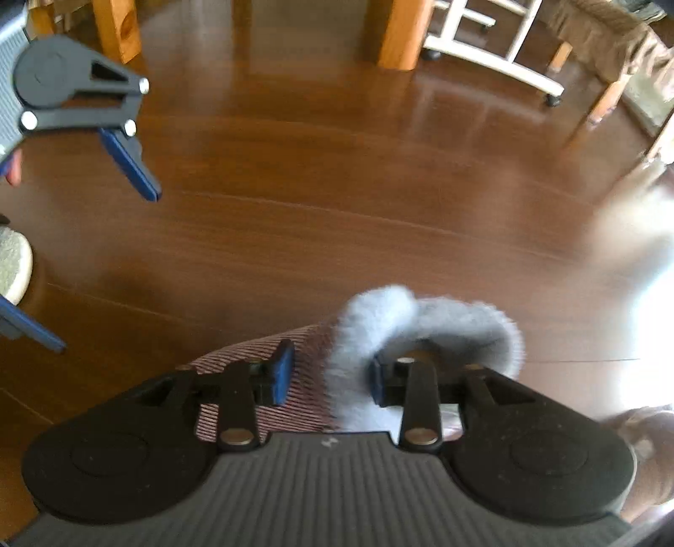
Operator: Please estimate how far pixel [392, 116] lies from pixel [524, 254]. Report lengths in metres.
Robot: about 0.296 metres
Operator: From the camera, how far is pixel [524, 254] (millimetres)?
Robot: about 352 millimetres
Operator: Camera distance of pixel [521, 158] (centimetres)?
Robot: about 45.2 centimetres
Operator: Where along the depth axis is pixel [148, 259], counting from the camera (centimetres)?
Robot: about 31.8 centimetres
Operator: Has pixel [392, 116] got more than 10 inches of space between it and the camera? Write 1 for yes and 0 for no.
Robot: 1
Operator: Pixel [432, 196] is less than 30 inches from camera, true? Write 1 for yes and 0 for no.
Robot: 1
